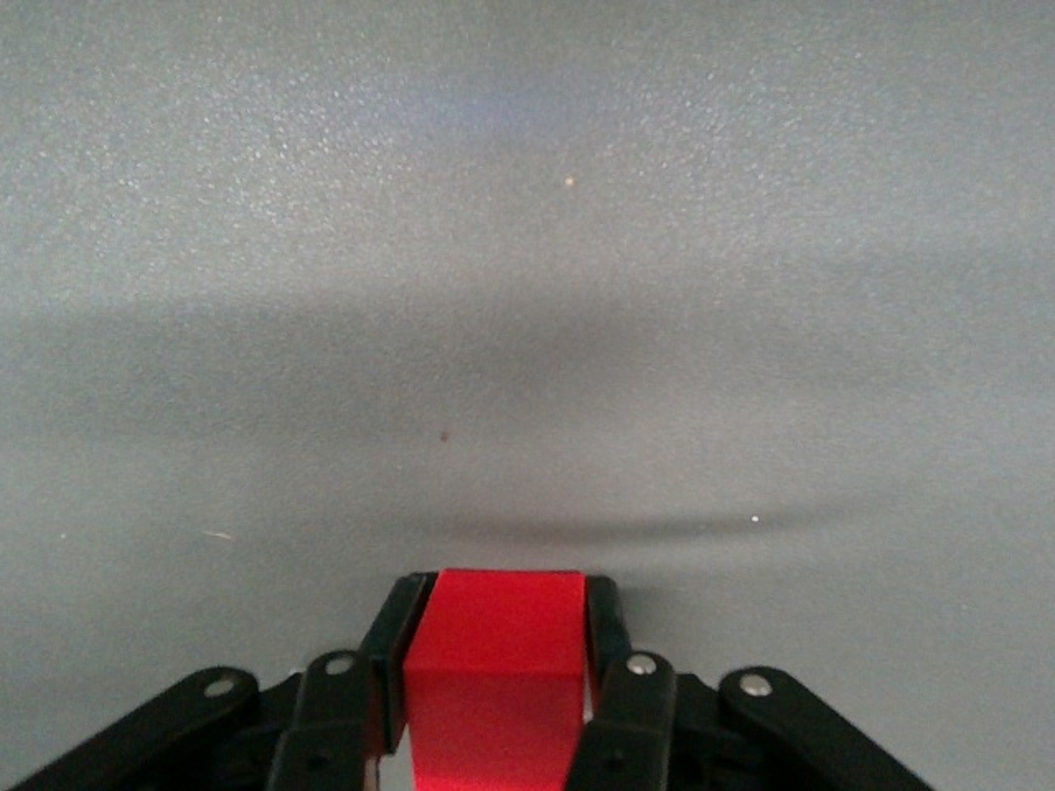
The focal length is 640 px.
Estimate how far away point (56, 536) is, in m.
0.15
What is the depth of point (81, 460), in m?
0.15
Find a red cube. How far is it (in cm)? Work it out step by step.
Location: (493, 669)
Edges: (403, 680), (587, 680)
Size in the image = 587 - 403 = 184 px
True size ~ 3.5 cm
Distance = focal length * true size / size in the image = 640 * 3.5 / 184 = 12.2 cm
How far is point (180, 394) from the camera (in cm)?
14.2
